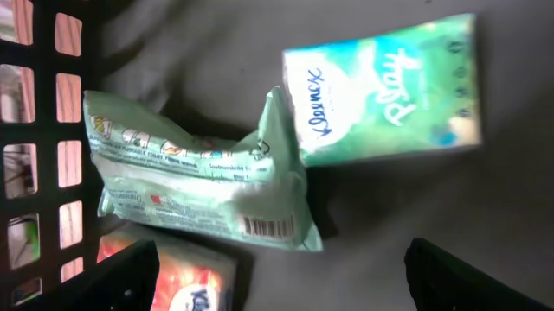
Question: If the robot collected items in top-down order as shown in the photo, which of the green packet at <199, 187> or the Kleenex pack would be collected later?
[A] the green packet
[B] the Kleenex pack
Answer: A

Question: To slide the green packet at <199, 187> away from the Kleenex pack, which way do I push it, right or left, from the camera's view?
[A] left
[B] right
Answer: A

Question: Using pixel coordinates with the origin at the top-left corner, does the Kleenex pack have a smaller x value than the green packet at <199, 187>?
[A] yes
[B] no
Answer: B

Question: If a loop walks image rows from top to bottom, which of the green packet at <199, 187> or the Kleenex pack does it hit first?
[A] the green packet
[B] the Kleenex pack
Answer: B

